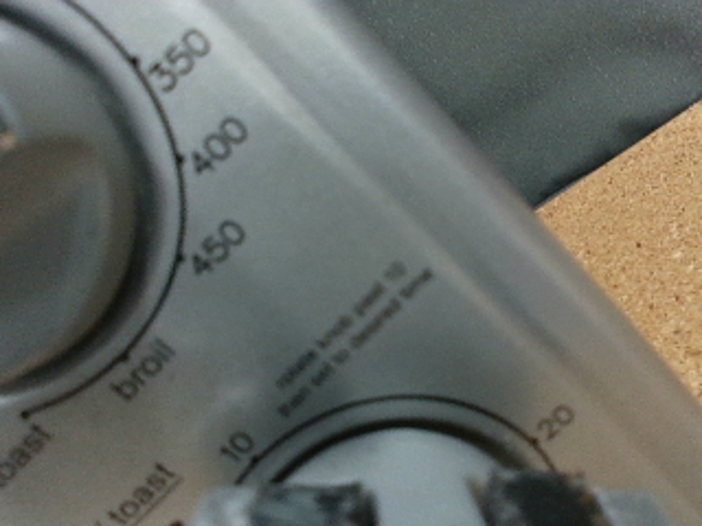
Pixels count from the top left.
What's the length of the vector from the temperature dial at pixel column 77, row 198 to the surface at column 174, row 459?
About 3.0 cm
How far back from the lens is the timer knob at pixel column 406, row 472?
About 7.1 cm
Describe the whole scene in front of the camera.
A tilted, silver control panel from what looks like a toaster oven fills most of the view, with one knob at the left edge and another at the bottom, each surrounded by printed markings. Two dark, worn gripper tips reach in at the bottom, over the lower knob. Beyond the panel, at the upper right, are a dark grey surface and a speckled tan one.
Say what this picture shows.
It shows a close-up of a silver appliance control panel with two knobs and printed settings, with gripper tips at the lower knob.
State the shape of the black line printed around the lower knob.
A curved arc
